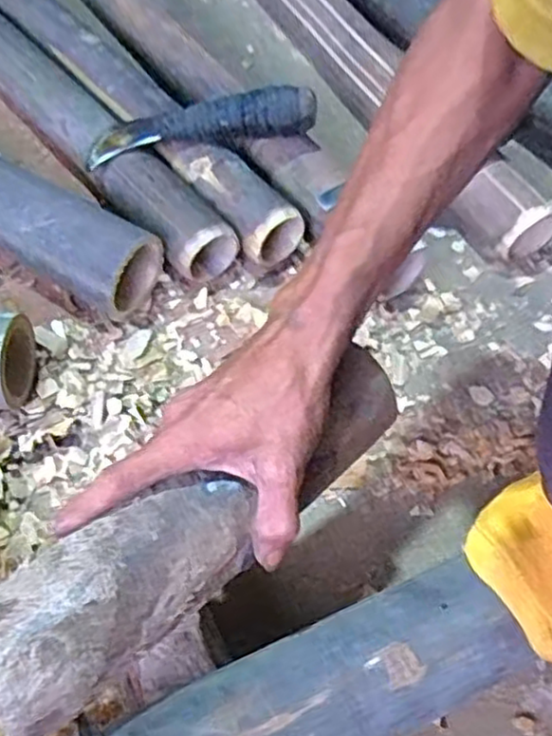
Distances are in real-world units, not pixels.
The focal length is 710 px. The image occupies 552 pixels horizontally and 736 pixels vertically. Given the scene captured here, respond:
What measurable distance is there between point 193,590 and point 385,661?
111 millimetres

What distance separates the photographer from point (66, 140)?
67.6 cm

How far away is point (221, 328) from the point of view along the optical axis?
0.61 m

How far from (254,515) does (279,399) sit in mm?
60

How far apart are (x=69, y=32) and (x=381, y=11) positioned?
0.33m

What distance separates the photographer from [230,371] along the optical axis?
1.155ft

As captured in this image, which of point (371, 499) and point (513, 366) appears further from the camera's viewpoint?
point (513, 366)

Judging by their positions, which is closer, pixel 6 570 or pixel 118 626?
pixel 118 626

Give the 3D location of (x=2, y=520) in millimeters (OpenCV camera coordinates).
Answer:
(-204, 114, 499)

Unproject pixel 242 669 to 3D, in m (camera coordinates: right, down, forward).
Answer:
(-0.019, 0.160, 0.366)

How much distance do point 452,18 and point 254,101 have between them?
0.963 feet

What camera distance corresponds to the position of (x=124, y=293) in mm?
577

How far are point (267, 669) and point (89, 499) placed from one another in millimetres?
130

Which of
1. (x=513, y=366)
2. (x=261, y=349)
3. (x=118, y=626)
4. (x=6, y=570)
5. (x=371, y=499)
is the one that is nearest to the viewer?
(x=118, y=626)

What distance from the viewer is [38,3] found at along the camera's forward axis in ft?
2.45

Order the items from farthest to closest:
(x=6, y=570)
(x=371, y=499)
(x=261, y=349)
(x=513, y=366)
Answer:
(x=513, y=366)
(x=371, y=499)
(x=6, y=570)
(x=261, y=349)

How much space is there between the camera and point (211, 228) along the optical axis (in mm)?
588

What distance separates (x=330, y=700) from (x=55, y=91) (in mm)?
591

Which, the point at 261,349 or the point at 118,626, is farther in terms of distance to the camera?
the point at 261,349

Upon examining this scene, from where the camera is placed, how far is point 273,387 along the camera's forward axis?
0.34 metres

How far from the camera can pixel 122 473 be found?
1.105 ft

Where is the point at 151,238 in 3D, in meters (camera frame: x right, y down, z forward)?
(-0.102, -0.102, 0.568)

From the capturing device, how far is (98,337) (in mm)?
592
